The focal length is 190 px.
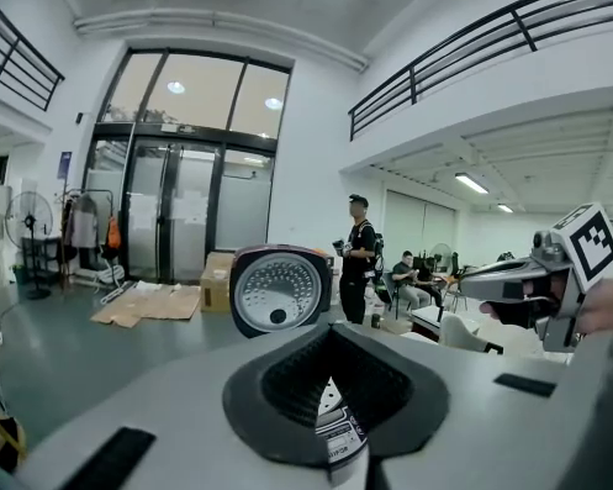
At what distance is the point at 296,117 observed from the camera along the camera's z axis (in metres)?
2.974

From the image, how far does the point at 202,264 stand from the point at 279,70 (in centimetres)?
403.0

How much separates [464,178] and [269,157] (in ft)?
10.914

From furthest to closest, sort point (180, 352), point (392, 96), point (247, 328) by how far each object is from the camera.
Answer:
point (392, 96) > point (180, 352) > point (247, 328)

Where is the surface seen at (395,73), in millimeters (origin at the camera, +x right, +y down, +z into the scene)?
(1358, -2768, 2088)

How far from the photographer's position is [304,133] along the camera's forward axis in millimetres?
3051

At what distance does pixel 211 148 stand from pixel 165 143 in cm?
80.7

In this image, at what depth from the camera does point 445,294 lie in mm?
3293

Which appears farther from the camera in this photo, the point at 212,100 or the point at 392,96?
the point at 212,100

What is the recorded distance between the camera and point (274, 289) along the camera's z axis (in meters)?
0.484

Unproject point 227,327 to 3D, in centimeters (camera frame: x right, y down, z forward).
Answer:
(-95.5, 99.0, 210.1)

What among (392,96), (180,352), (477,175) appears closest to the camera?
(180,352)

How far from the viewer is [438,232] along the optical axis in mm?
4542

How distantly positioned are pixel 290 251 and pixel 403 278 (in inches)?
126.94

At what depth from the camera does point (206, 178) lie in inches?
113.07

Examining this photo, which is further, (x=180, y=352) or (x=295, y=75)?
(x=295, y=75)

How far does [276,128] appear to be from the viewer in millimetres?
3118

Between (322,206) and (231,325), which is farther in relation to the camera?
(322,206)

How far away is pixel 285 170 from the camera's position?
308.8cm

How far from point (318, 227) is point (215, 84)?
335.2 centimetres

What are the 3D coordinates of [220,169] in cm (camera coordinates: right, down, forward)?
(-148.7, -125.1, 291.5)

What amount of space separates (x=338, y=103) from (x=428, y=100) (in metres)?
2.281

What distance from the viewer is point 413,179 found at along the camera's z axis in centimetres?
381.9
